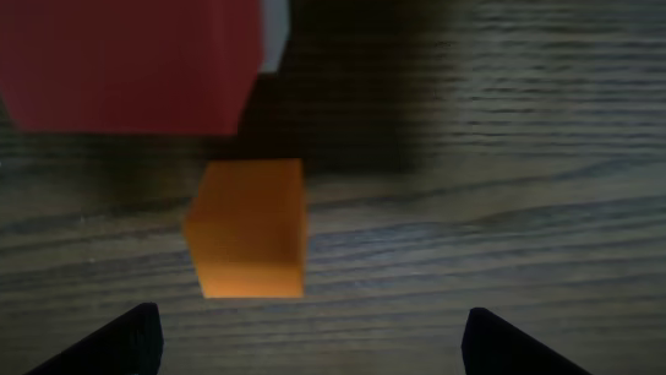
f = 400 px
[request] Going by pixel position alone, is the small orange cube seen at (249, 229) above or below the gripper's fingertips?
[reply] above
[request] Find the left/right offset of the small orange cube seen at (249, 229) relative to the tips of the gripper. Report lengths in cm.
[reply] 1.4 to the left
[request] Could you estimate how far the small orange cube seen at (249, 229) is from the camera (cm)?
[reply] 8.9
